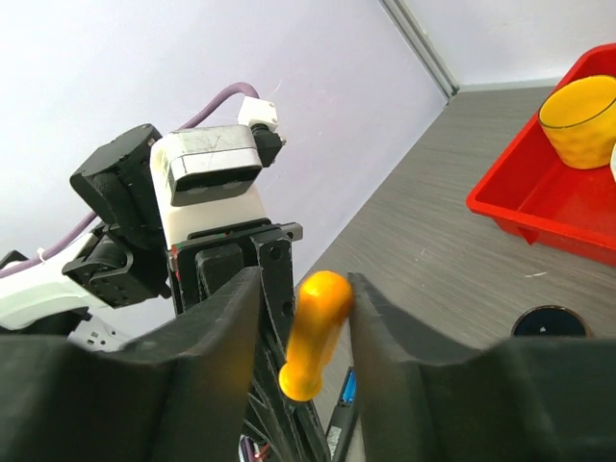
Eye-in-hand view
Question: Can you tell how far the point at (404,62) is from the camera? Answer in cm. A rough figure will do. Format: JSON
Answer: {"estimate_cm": 85}

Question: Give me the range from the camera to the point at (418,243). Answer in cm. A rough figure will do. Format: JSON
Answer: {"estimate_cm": 64}

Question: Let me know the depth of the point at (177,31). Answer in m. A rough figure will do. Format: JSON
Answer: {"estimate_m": 0.67}

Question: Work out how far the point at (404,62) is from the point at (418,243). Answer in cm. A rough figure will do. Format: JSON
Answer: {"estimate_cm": 46}

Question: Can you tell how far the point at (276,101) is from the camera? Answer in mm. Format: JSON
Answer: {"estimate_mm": 773}

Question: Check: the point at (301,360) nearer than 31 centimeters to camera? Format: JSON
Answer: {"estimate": true}

